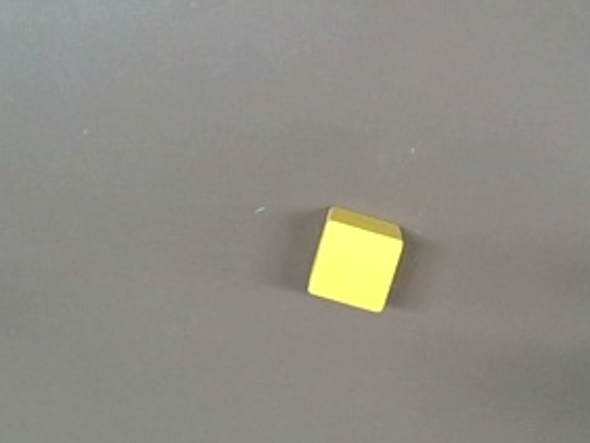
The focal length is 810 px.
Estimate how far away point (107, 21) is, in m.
0.54
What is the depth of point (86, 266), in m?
0.57
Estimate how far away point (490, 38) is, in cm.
53.3
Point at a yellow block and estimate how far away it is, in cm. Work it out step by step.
Pixel: (358, 253)
Edges: (319, 249), (394, 270)
Size in the image = sqrt((394 - 319)^2 + (270 - 249)^2) = 78 px
Physical size ≈ 4.9 cm
Depth = focal length * physical size / size in the image = 810 * 4.9 / 78 = 50.9 cm
